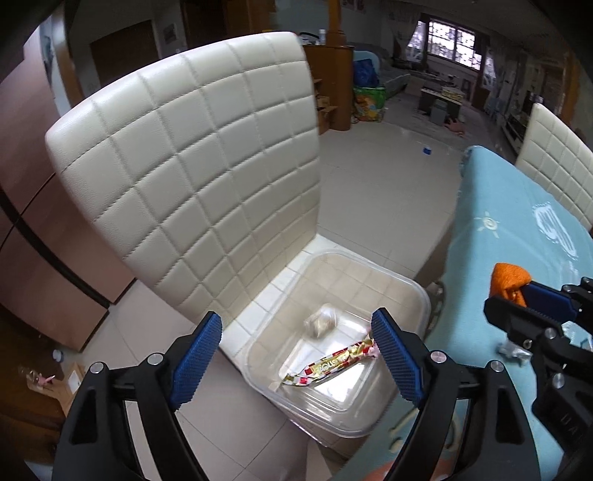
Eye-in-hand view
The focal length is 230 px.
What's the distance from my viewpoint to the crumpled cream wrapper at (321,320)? ~0.456 metres
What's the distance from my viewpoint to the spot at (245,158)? ~0.309 metres
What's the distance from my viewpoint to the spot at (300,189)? ~0.441 metres
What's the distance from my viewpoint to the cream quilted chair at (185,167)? ~0.244 metres
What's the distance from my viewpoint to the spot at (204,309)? ~0.379 metres
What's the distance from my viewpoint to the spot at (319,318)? ~0.460 metres
